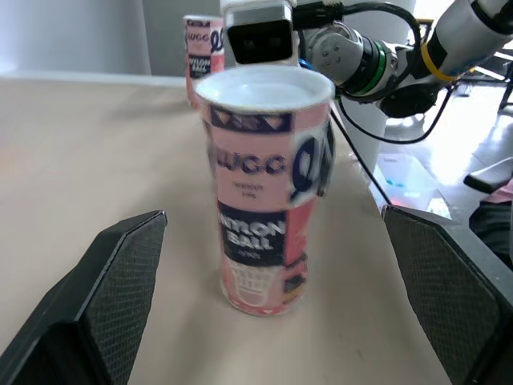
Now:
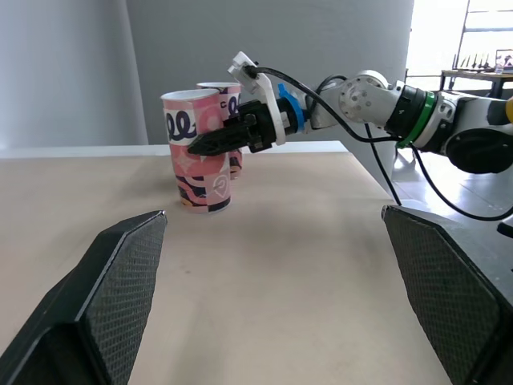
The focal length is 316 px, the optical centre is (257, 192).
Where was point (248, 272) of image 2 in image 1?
[207, 175]
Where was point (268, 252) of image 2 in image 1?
hidden
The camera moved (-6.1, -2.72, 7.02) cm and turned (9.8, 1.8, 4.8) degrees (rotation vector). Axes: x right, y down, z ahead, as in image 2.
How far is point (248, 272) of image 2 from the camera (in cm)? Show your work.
Match in image 1: (207, 175)
Lens distortion: small
Without the rotation = (207, 175) rotated by (-9.8, -1.8, -4.8) degrees = (197, 234)
Parallax in x = 197 - 248 = -51 px
Pixels from centre = 197 - 257 = -60 px
Depth = (focal length * move right - pixels from centre * move ahead) / parallax = (316 * (-6.1) - (-60) * 7.02) / (-51) = (-1927.6 - (-421.2)) / (-51) = -1506.4 / (-51) = 29.5 cm
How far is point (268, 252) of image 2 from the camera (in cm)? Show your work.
Match in image 1: hidden, so can't triangulate
Estimated depth: about 33.1 cm
